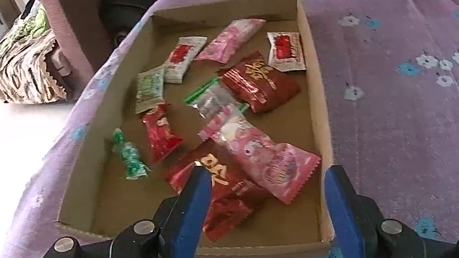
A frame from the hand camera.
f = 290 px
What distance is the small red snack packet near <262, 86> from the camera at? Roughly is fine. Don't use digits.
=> Twenty-six centimetres
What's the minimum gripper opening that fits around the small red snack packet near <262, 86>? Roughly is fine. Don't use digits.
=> Six centimetres
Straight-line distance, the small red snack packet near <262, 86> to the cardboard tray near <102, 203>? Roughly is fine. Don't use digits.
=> Eighteen centimetres
